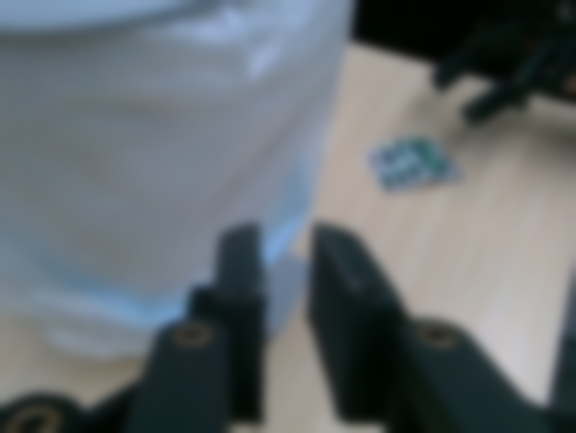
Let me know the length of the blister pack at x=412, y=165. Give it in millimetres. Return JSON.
{"result_mm": 73}
